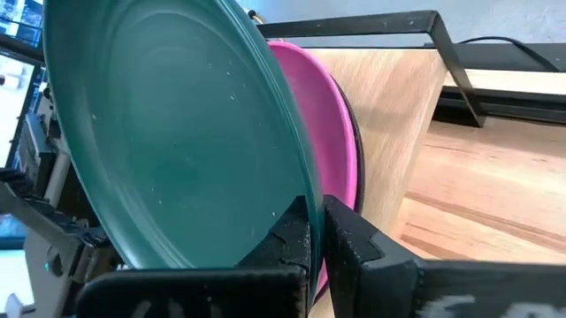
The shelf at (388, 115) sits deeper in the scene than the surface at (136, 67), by 2.3 cm.
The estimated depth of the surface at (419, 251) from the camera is 27.9 cm.
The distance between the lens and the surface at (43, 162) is 70.1 cm.
